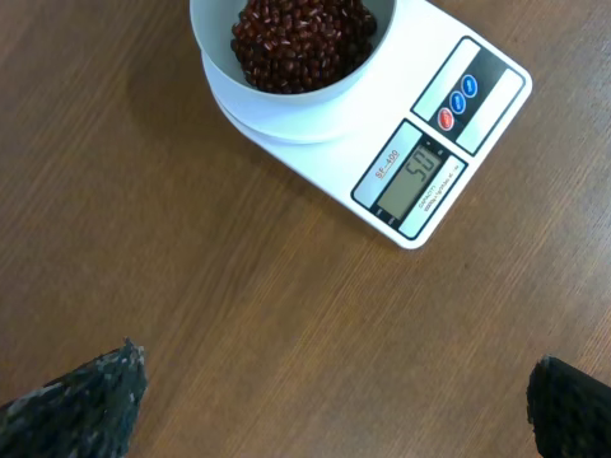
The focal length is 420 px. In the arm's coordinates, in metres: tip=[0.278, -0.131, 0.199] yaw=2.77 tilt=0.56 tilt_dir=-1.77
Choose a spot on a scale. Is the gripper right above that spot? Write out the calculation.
Scale: pixel (388, 144)
Going straight down, the gripper lands at: (371, 303)
Gap right in the picture ≈ 0.012 m
Gap up in the picture ≈ 0.112 m
Picture right, in the arm's axes = (cos(yaw), sin(yaw)) = (cos(2.77), sin(2.77)) = (-0.932, 0.363)
Picture up, in the arm's axes = (-sin(yaw), cos(yaw)) = (-0.363, -0.932)
Move = gap right × picture right + gap up × picture up = 0.012 × (-0.932, 0.363) + 0.112 × (-0.363, -0.932) = (-0.052, -0.100) m
New position = tip + move = (0.278, -0.131) + (-0.052, -0.100) = (0.226, -0.231) m
Length of the move = √((-0.052)² + (-0.100)²) = 0.113 m
Lined up (within 0.02 m)? 0.113 ≥ 0.02, so no
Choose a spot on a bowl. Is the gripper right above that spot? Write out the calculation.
Bowl: pixel (217, 18)
Going straight down, the gripper lands at: (371, 303)
Gap right in the picture ≈ -0.096 m
Gap up in the picture ≈ 0.183 m
Picture right, in the arm's axes = (cos(yaw), sin(yaw)) = (cos(2.77), sin(2.77)) = (-0.932, 0.363)
Picture up, in the arm's axes = (-sin(yaw), cos(yaw)) = (-0.363, -0.932)
Move = gap right × picture right + gap up × picture up = -0.096 × (-0.932, 0.363) + 0.183 × (-0.363, -0.932) = (0.023, -0.205) m
New position = tip + move = (0.278, -0.131) + (0.023, -0.205) = (0.301, -0.336) m
Length of the move = √(0.023² + (-0.205)²) = 0.206 m
Lined up (within 0.02 m)? 0.206 ≥ 0.02, so no
